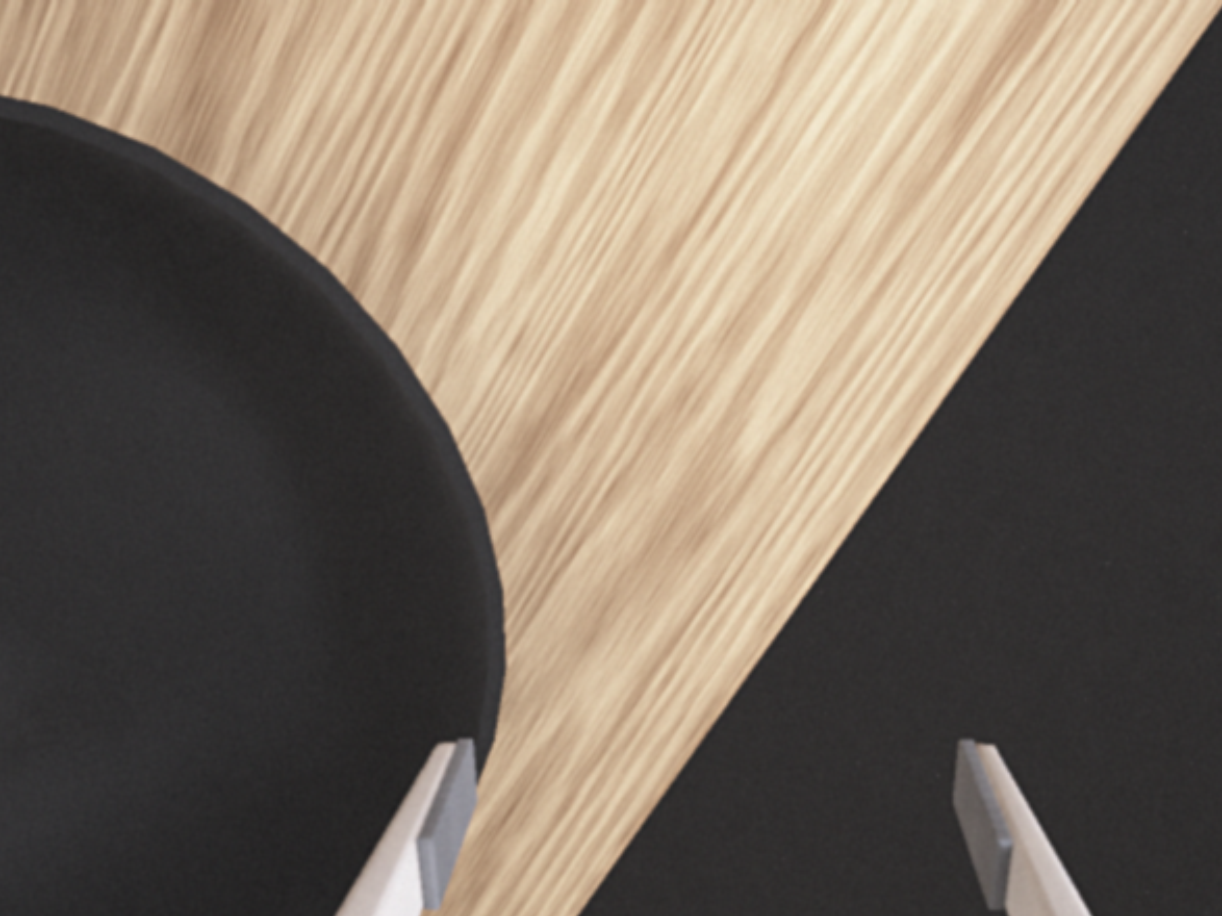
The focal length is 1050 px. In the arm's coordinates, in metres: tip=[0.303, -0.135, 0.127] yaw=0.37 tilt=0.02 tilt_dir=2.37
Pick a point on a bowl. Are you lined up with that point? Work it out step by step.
Bowl: pixel (132, 565)
Spot straight below the gripper: (721, 534)
Gap right in the picture ≈ -0.119 m
Gap up in the picture ≈ -0.006 m
Picture right, in the arm's axes = (cos(yaw), sin(yaw)) = (cos(0.37), sin(0.37)) = (0.932, 0.362)
Picture up, in the arm's axes = (-sin(yaw), cos(yaw)) = (-0.362, 0.932)
Move = gap right × picture right + gap up × picture up = -0.119 × (0.932, 0.362) + (-0.006) × (-0.362, 0.932) = (-0.109, -0.049) m
Target = tip + move = (0.303, -0.135) + (-0.109, -0.049) = (0.194, -0.184) m
Length of the move = √((-0.109)² + (-0.049)²) = 0.120 m
Lined up (within 0.02 m)? 0.120 ≥ 0.02, so no
